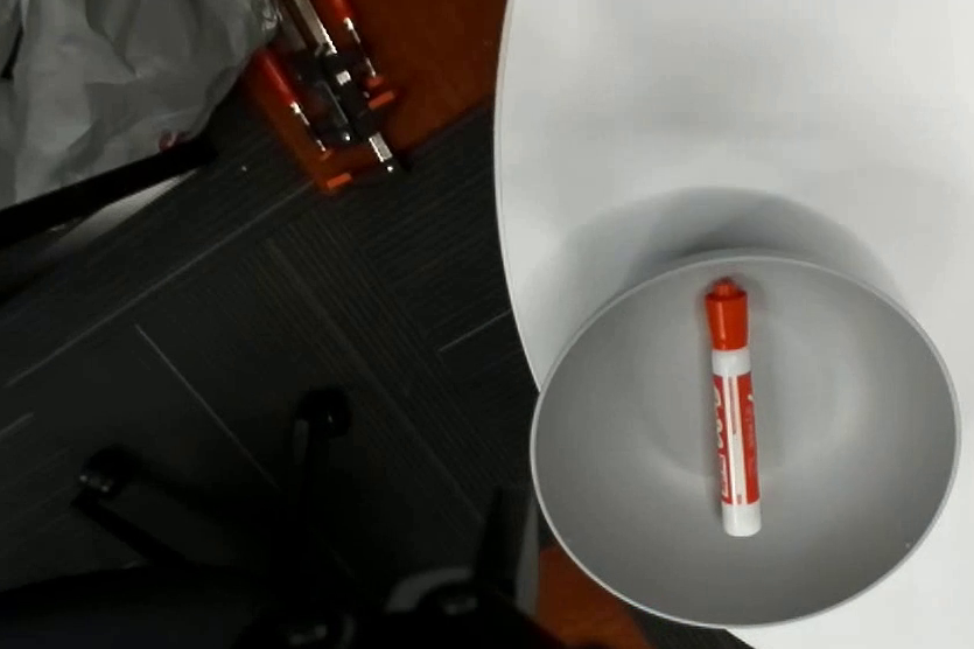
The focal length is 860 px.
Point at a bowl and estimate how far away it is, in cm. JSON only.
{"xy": [864, 503], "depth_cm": 39.7}
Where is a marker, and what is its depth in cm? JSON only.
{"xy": [737, 421], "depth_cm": 38.8}
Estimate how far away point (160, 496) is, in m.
1.314
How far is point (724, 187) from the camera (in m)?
0.358
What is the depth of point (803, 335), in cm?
38.8
